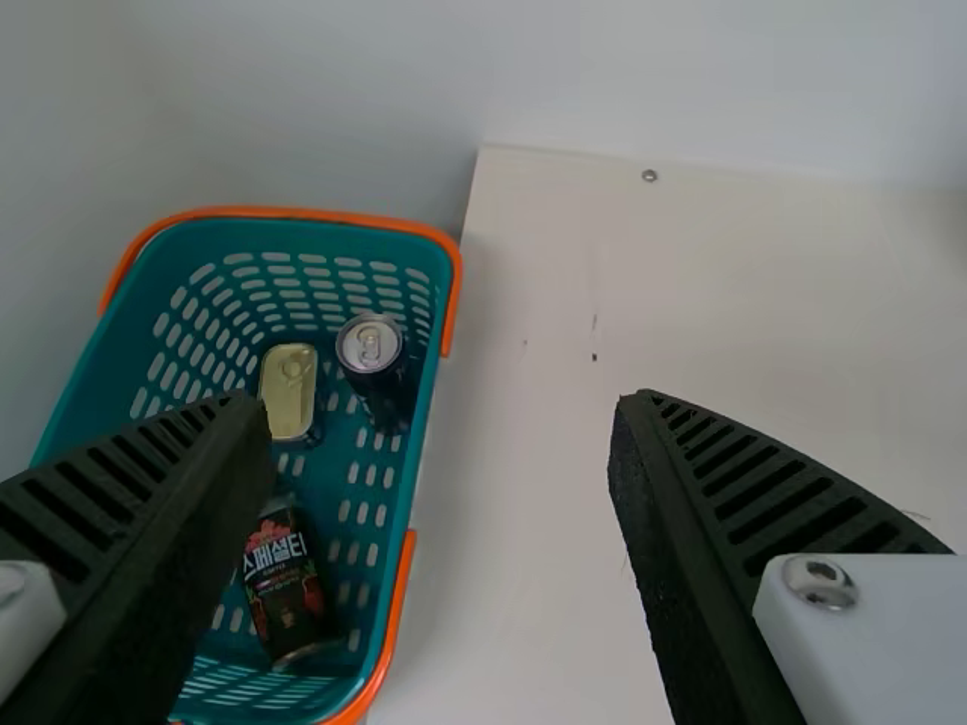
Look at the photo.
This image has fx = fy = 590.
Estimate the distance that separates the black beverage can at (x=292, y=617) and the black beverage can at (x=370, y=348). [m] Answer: about 0.222 m
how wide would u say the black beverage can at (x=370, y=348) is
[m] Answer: about 0.049 m
